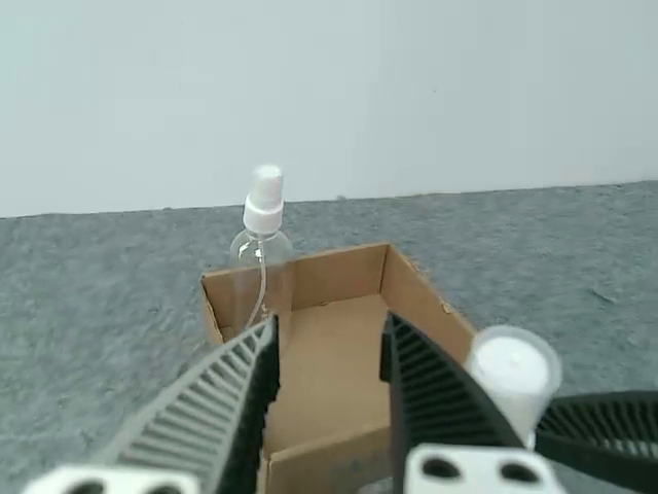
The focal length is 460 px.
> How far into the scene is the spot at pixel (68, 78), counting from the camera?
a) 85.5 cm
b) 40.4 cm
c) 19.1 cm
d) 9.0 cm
b) 40.4 cm
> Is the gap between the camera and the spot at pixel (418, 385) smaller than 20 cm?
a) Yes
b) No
a) Yes
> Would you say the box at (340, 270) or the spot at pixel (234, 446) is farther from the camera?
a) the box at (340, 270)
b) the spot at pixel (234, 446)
a) the box at (340, 270)
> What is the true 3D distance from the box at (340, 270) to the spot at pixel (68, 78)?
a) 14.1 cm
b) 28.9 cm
b) 28.9 cm
